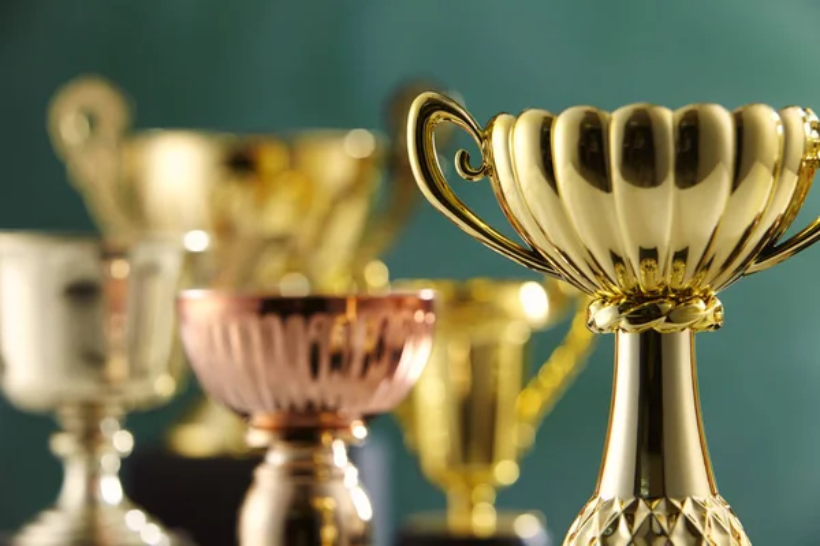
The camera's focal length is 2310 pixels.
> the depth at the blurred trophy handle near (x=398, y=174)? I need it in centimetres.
120.0 cm
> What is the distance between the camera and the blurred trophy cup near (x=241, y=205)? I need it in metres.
1.178 m
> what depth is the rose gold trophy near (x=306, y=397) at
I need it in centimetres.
75.1 cm
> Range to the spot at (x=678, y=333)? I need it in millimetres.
689 mm
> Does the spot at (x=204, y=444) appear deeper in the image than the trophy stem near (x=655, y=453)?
yes
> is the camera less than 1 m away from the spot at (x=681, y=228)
yes
